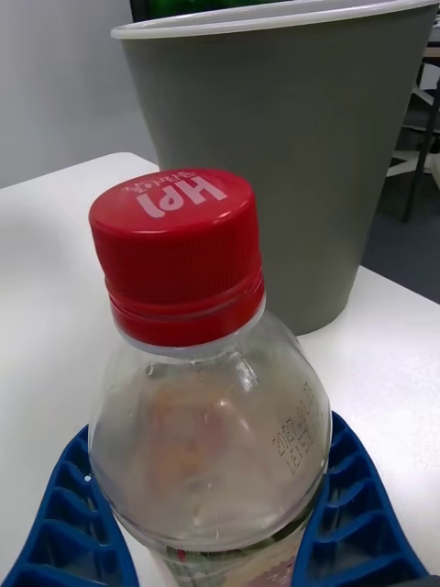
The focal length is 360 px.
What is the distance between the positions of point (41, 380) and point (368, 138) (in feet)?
1.014

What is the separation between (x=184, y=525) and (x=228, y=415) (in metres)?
0.031

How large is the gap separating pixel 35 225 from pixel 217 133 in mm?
437

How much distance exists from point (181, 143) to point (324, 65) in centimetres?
9.3

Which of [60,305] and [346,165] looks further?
[60,305]

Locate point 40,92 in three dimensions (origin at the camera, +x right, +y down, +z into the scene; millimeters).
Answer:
(-658, -765, 1335)

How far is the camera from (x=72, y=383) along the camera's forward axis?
304 millimetres

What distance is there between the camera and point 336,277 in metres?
0.290

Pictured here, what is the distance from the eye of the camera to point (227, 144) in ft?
0.676

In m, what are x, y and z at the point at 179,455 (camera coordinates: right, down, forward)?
(-0.009, 0.039, 0.088)

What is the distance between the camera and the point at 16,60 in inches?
49.32

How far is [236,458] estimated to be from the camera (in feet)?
0.289

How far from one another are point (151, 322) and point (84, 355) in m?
0.273

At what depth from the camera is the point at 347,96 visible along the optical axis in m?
0.183

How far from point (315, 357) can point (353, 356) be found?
0.031 m

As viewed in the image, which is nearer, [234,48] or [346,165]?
[234,48]

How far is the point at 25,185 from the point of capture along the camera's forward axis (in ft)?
2.234

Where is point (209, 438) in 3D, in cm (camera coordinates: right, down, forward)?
(-0.2, 3.4, 8.7)

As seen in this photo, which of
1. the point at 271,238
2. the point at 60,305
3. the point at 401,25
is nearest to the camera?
the point at 401,25

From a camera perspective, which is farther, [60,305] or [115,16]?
[115,16]

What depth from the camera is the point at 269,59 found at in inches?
6.63

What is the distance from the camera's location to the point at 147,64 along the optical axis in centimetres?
20.0

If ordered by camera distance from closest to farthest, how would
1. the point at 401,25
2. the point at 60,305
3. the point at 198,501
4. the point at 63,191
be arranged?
the point at 198,501 → the point at 401,25 → the point at 60,305 → the point at 63,191
